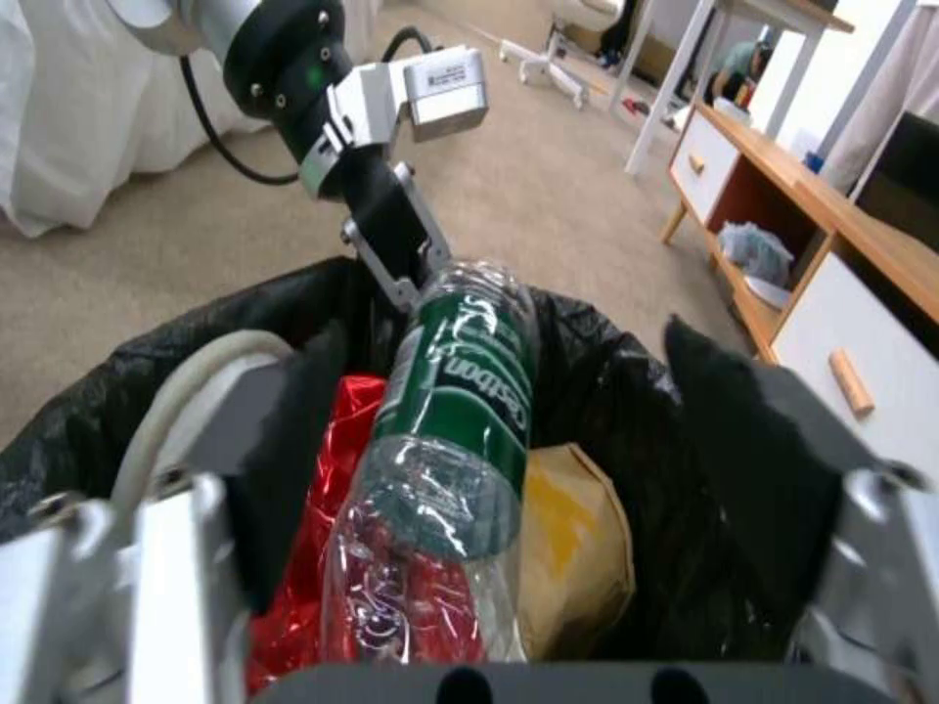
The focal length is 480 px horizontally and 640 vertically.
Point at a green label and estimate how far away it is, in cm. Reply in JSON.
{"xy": [458, 389], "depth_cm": 15.9}
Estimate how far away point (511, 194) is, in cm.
156.7
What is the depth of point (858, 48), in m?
2.708
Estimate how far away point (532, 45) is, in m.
3.460
